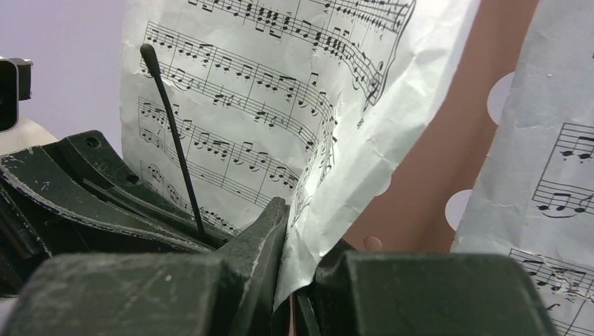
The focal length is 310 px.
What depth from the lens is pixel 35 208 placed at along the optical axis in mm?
145

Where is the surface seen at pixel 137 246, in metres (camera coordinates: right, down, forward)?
(-0.076, 0.038, 0.147)

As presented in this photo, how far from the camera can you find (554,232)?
9.9 centimetres

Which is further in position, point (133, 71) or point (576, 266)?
point (133, 71)

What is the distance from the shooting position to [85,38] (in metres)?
0.551

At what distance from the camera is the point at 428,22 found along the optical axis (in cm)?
6.7

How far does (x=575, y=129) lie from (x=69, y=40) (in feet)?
2.284

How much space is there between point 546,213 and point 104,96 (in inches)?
27.57

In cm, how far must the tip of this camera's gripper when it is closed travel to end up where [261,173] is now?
2.9

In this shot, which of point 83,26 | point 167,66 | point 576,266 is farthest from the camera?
point 83,26

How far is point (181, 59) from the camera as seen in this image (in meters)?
0.179

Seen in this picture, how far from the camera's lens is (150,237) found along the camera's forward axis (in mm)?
143

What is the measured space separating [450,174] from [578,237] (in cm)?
4.2

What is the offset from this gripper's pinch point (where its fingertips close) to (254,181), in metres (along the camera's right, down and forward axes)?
(-0.020, -0.010, 0.024)

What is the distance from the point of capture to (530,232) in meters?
0.101

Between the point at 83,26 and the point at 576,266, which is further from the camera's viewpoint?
the point at 83,26

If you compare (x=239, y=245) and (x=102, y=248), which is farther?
(x=102, y=248)

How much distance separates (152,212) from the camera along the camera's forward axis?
0.521ft

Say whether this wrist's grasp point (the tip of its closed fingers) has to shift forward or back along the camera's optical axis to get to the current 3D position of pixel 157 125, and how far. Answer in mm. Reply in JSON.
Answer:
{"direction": "forward", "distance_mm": 56}

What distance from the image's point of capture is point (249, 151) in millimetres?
170

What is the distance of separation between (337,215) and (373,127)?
24 millimetres

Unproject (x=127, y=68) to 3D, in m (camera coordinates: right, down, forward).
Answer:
(-0.112, -0.066, 0.202)

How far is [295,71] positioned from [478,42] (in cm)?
7.5

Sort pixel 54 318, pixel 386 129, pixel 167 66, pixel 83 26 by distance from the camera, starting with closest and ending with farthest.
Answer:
pixel 54 318 < pixel 386 129 < pixel 167 66 < pixel 83 26

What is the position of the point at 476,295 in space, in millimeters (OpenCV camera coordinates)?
(19, 13, 31)

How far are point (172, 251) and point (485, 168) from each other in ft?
0.446

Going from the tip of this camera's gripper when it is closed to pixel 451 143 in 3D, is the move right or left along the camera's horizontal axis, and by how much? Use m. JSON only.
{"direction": "right", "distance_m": 0.064}
